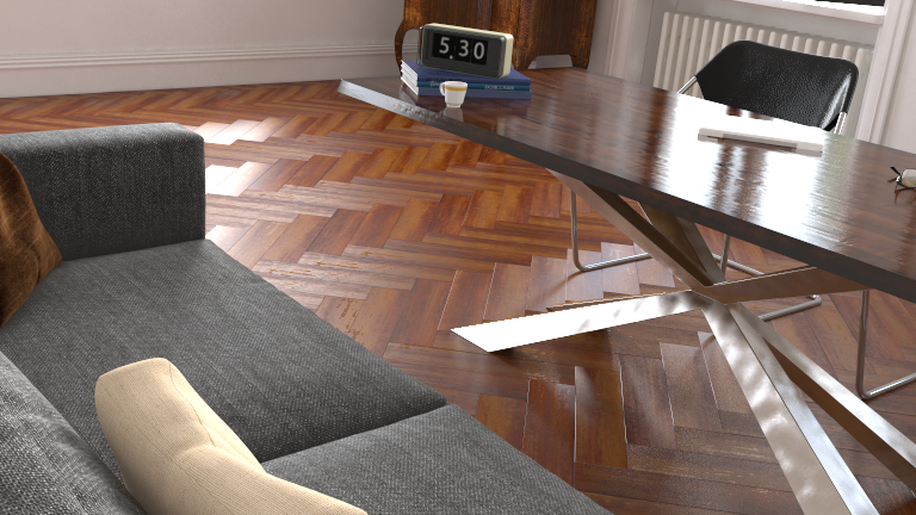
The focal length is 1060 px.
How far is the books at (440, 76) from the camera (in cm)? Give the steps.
Edge pixels: (401, 73), (530, 82)
True span ≈ 39.5 cm
Span in pixels = √((530 − 401)² + (82 − 73)²) = 129 px
Depth = focal length × true span / span in pixels = 1060 × 39.5 / 129 = 324.6 cm
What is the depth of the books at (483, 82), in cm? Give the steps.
Edge pixels: (401, 71), (530, 81)
True span ≈ 39.4 cm
Span in pixels = √((530 − 401)² + (81 − 71)²) = 129 px
Depth = focal length × true span / span in pixels = 1060 × 39.4 / 129 = 323.8 cm
